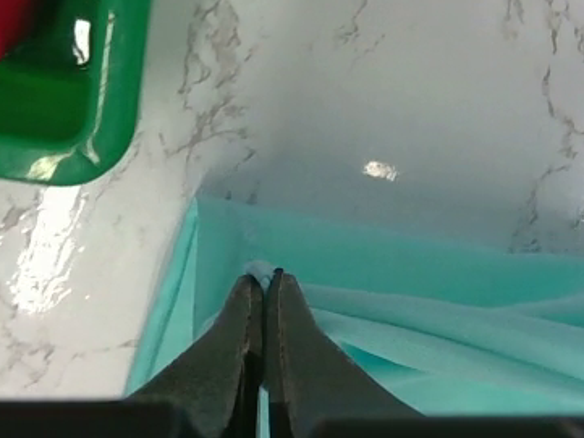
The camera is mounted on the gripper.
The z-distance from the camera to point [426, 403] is ten inches.
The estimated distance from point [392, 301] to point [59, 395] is five inches.
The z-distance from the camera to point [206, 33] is eight inches.
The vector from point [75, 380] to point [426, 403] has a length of five inches.
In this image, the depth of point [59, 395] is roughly nine inches.
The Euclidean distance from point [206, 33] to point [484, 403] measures seven inches.
